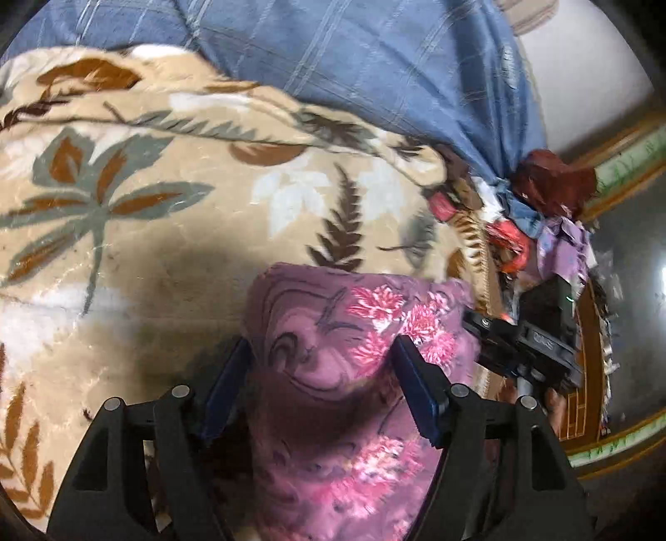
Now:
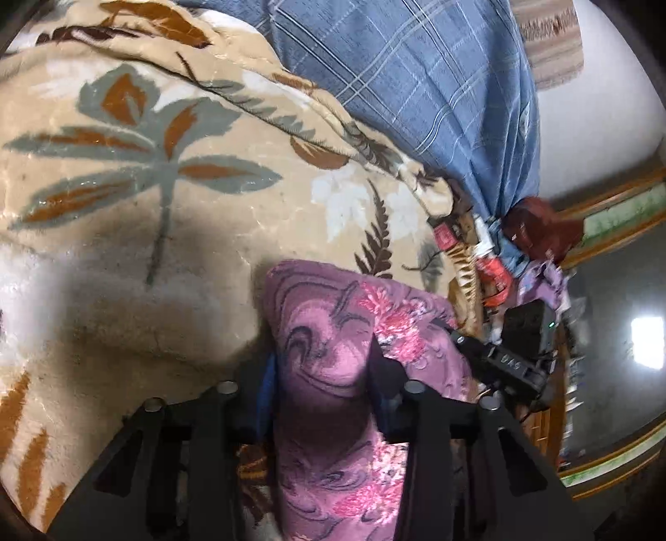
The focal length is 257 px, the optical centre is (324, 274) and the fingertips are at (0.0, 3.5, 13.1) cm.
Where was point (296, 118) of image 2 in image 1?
[232, 124]
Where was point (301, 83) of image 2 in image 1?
[236, 87]
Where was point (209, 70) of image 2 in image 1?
[135, 108]
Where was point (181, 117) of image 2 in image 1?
[112, 162]
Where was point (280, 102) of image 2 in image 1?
[212, 114]
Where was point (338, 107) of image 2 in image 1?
[282, 98]
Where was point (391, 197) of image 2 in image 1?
[363, 176]
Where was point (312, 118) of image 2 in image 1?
[253, 118]
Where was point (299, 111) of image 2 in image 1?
[235, 116]
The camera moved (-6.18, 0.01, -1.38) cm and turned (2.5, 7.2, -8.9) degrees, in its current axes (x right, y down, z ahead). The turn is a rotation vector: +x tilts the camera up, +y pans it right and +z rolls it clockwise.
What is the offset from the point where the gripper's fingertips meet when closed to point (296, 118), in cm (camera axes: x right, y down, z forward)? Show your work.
Match in image 1: (232, 124)
Lens distortion: too large to triangulate
Estimated depth: about 20.3 cm
Right of the camera: about -2.5 cm
Down from the camera: about -14.2 cm
From the fingertips = (right, down, depth) - fingertips = (-2.5, -14.2, 20.3) - (0.0, 3.5, 13.1) = (-2.5, -17.7, 7.2) cm
Is that point where the fingertips would close? no
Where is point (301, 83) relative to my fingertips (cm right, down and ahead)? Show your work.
Match in image 1: (236, 87)
Lens distortion: too large to triangulate
Estimated depth: about 21.0 cm
Right of the camera: about -2.4 cm
Down from the camera: about -19.6 cm
From the fingertips = (right, down, depth) - fingertips = (-2.4, -19.6, 21.0) - (0.0, 3.5, 13.1) = (-2.4, -23.1, 7.9) cm
Is that point where the fingertips would close? no
